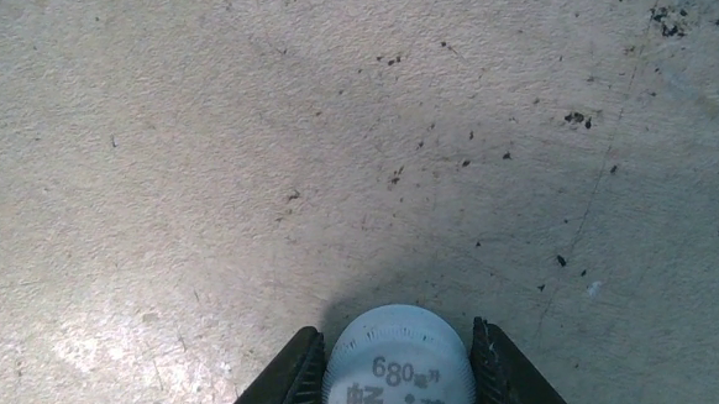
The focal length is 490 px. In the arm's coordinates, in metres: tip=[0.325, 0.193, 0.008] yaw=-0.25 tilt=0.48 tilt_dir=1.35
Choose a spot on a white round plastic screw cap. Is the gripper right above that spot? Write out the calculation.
White round plastic screw cap: at (399, 399)
Spot straight below the gripper: (399, 351)
Error right in the image ≈ 0.000 m
Error up in the image ≈ -0.005 m
Image right, in the arm's axes = (cos(yaw), sin(yaw)) = (cos(-0.25), sin(-0.25)) = (0.969, -0.247)
Image up, in the arm's axes = (-sin(yaw), cos(yaw)) = (0.247, 0.969)
Move = error right * image right + error up * image up = 0.000 * (0.969, -0.247) + (-0.005) * (0.247, 0.969) = (-0.001, -0.005) m
Goal = tip + move = (0.325, 0.193) + (-0.001, -0.005) = (0.324, 0.188) m
Length of the move = sqrt((-0.001)^2 + (-0.005)^2) = 0.005 m
Lined up (within 0.02 m)? 0.005 < 0.02, so yes
